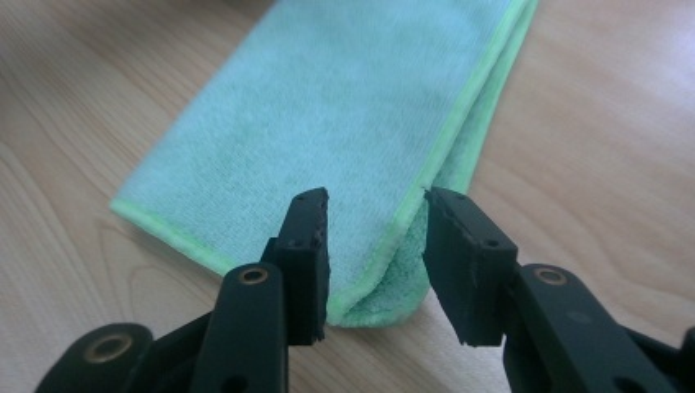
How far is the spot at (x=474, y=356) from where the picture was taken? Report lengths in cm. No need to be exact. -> 12 centimetres, roughly.
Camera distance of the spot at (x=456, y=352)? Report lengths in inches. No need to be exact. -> That's 5 inches.
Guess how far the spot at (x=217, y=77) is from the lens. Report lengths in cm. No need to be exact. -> Looks like 18 centimetres.
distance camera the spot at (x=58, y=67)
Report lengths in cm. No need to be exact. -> Around 20 centimetres.
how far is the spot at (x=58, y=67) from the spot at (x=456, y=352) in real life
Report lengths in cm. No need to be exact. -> Roughly 25 centimetres.
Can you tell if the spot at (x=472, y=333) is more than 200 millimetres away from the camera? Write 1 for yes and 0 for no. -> 0
